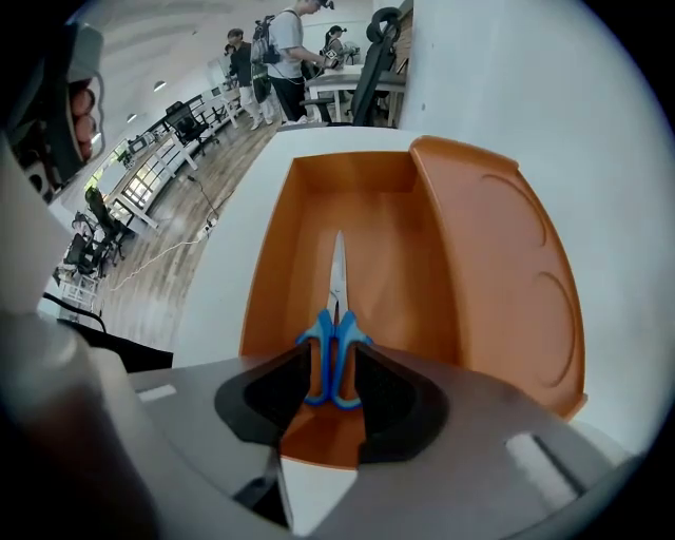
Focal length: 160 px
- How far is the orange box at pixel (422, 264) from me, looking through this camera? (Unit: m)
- ~0.144 meters
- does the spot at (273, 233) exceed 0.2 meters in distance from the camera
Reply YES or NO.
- NO
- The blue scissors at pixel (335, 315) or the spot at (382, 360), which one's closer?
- the spot at (382, 360)
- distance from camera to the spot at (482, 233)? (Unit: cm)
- ~8.1 centimeters
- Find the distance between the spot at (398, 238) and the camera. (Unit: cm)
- ~15.7 centimeters
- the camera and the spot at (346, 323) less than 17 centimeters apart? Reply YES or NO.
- YES
